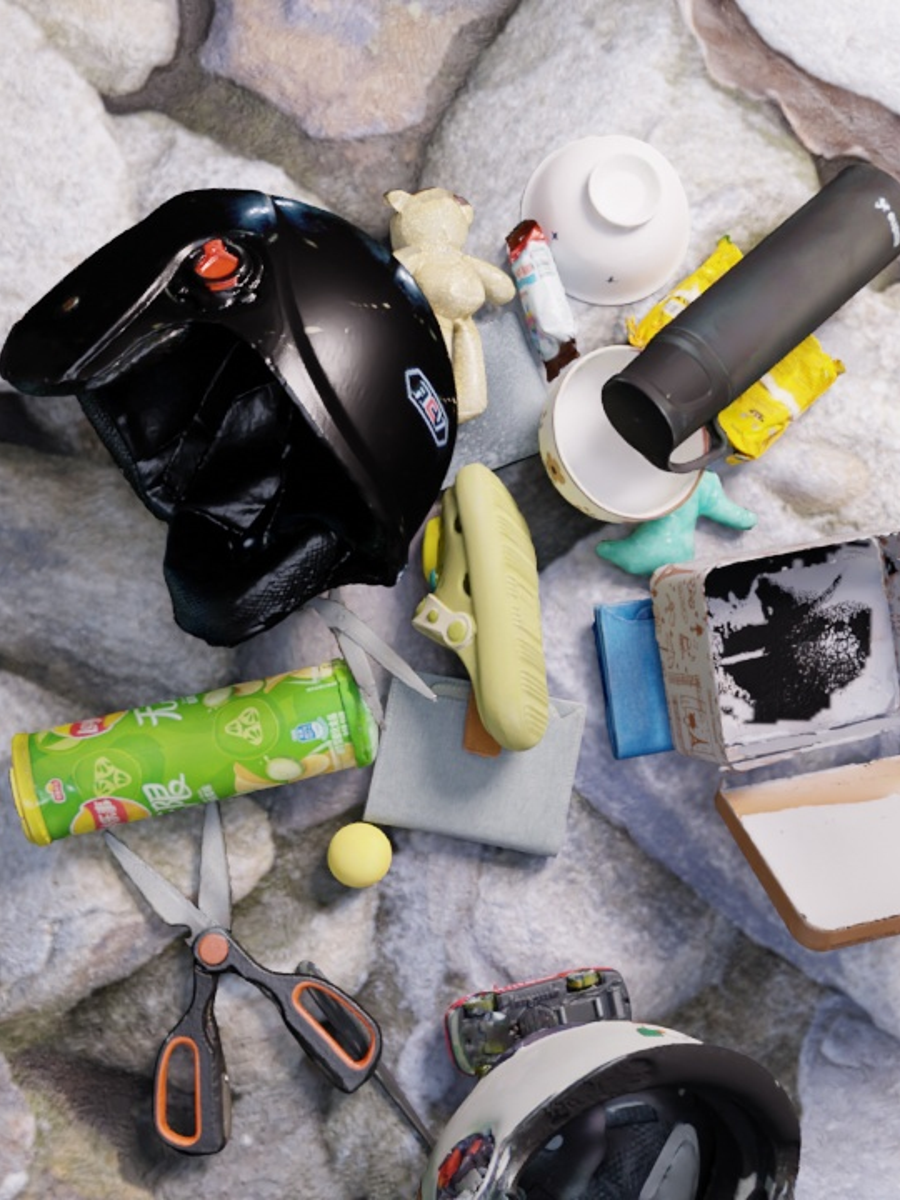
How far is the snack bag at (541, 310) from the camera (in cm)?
100.9
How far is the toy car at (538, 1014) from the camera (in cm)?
97.4
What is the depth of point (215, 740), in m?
0.911
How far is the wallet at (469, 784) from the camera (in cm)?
98.7
